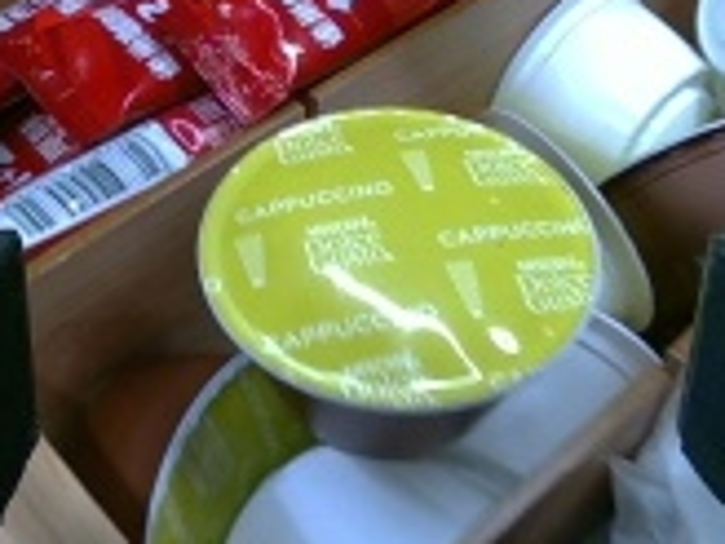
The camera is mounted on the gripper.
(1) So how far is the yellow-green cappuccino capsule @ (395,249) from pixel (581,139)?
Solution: 8.2 cm
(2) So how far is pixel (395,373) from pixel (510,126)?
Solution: 8.1 cm
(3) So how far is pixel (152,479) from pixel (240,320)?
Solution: 3.4 cm
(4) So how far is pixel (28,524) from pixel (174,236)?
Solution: 5.5 cm
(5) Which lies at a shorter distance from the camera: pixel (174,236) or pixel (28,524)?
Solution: pixel (28,524)
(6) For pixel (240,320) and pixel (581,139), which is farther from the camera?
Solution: pixel (581,139)
